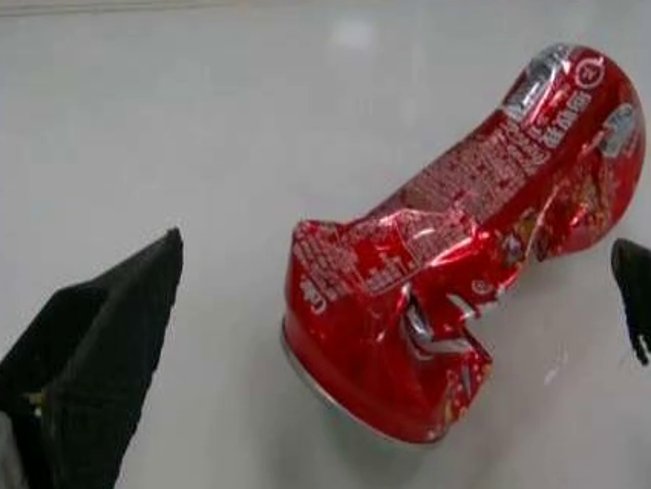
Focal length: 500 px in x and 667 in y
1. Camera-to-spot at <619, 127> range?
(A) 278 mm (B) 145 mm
B
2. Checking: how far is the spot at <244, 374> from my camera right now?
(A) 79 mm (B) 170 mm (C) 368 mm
B
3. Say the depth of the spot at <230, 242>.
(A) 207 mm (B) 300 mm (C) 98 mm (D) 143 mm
A
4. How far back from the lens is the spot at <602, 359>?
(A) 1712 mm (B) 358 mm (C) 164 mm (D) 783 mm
C
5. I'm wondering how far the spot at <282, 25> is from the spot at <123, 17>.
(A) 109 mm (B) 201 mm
A
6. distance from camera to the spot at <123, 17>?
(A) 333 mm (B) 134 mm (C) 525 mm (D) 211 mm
A
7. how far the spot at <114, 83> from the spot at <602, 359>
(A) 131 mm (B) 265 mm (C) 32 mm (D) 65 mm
B
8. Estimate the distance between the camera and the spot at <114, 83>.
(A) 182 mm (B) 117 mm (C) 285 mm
C
